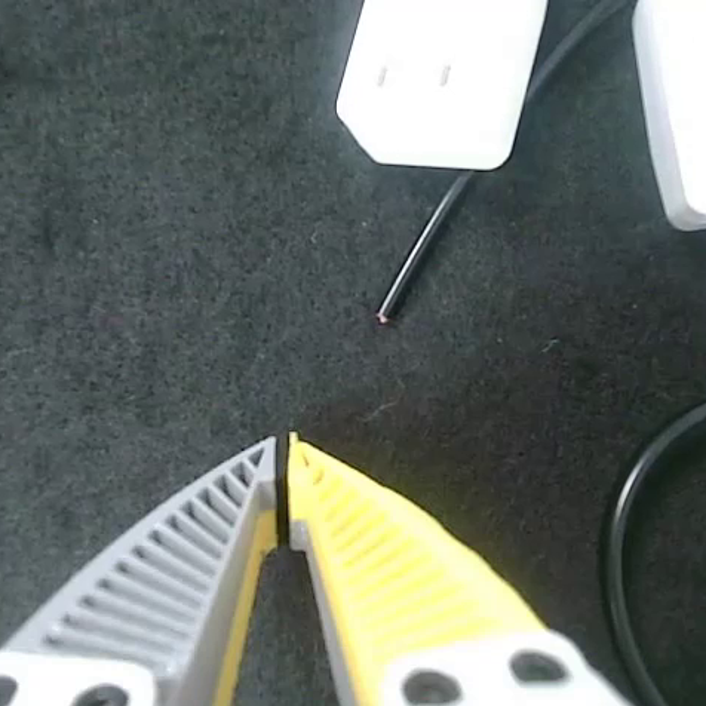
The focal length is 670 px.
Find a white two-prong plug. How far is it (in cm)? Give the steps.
Pixel: (436, 74)
Opposite edges: (344, 75), (526, 86)
Size in the image = sqrt((526 - 344)^2 + (86 - 75)^2) = 182 px
Physical size: about 3.3 cm
Depth = focal length * physical size / size in the image = 670 * 3.3 / 182 = 12.1 cm
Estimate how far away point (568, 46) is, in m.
0.14
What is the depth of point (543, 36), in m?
0.14
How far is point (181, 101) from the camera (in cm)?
14.2
